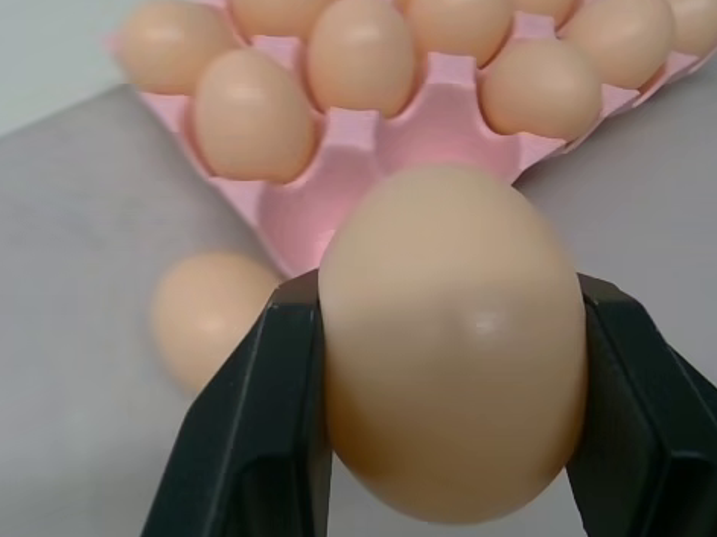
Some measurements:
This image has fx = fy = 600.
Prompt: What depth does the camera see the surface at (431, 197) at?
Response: 83 mm.

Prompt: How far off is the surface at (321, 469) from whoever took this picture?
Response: 73 mm.

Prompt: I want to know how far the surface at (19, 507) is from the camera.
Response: 166 mm.

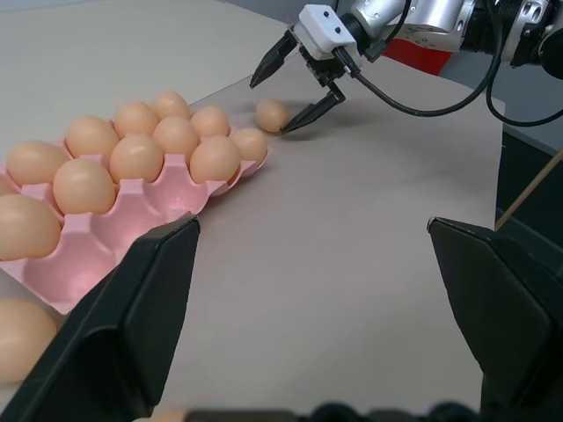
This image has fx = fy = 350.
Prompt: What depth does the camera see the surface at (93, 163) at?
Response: 235 mm.

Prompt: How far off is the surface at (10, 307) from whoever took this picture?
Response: 175 mm.

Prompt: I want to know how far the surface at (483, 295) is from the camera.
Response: 76 mm.

